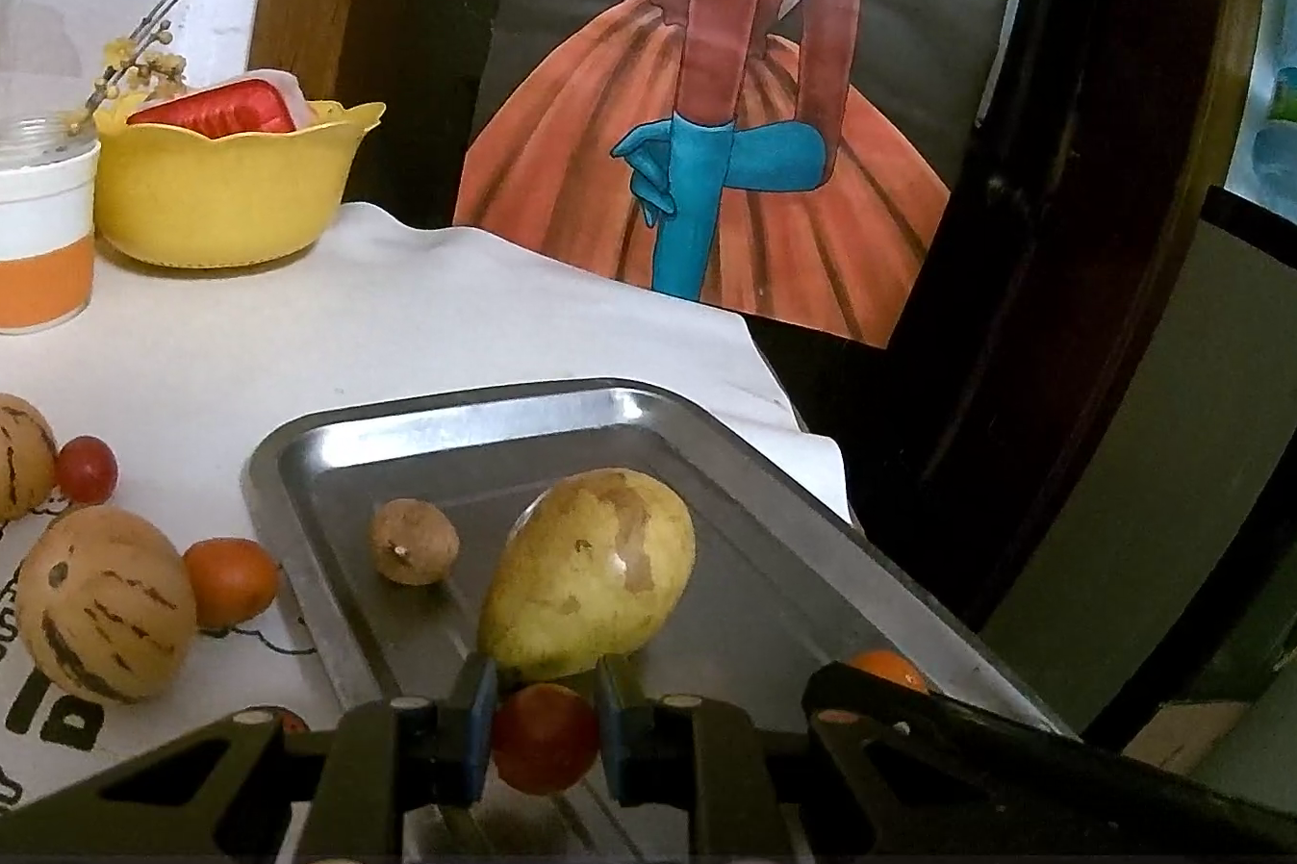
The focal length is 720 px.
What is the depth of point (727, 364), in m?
0.448
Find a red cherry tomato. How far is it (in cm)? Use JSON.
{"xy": [86, 463], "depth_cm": 20.7}
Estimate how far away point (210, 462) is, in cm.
25.5
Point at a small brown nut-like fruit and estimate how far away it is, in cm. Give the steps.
Position in the image: (412, 532)
Opposite edges: (370, 542), (459, 542)
Apparent span = 459 - 370 = 89 px
Real span ≈ 2.7 cm
Depth = focal length × real span / apparent span = 720 × 2.7 / 89 = 21.8 cm
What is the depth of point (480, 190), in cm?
74.8
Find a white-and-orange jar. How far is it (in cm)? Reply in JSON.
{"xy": [27, 172], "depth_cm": 24.9}
